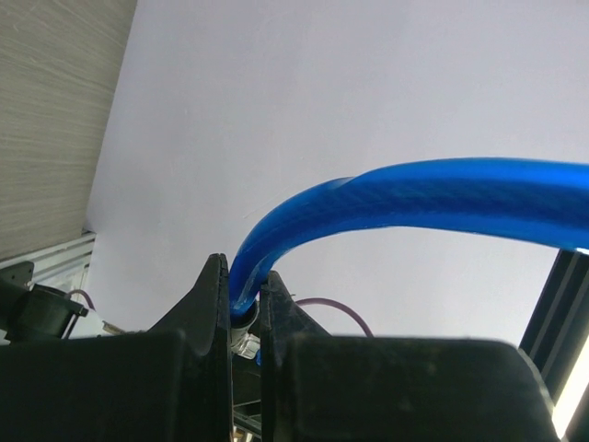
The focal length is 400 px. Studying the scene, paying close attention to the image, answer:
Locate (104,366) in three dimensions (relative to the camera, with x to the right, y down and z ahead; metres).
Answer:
(-0.018, 0.014, 0.036)

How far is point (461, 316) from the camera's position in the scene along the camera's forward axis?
847 millimetres

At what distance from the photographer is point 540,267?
0.833m

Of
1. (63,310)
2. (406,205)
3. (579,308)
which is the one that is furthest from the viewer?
(579,308)

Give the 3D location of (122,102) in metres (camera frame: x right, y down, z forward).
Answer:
(-0.353, -0.243, 0.785)

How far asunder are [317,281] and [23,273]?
540 millimetres

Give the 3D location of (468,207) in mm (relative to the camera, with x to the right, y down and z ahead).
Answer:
(30, -2, 71)

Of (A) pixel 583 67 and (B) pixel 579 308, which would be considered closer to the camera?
(A) pixel 583 67

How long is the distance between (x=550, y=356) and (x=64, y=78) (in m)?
2.310

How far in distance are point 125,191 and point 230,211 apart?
0.747 feet

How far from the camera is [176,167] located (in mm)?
804

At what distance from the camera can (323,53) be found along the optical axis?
0.778 meters

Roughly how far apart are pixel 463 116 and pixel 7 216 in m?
0.809

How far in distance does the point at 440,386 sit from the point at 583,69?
959 millimetres

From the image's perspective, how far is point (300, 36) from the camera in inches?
30.47

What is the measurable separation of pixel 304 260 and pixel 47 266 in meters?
0.492

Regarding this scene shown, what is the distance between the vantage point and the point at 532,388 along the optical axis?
0.122 ft

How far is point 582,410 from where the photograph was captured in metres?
1.875

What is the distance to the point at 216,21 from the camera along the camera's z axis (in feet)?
2.522

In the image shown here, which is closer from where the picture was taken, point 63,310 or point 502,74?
point 63,310

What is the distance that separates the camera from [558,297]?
6.669ft

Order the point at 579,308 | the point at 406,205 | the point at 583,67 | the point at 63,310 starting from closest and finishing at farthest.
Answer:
the point at 406,205
the point at 63,310
the point at 583,67
the point at 579,308
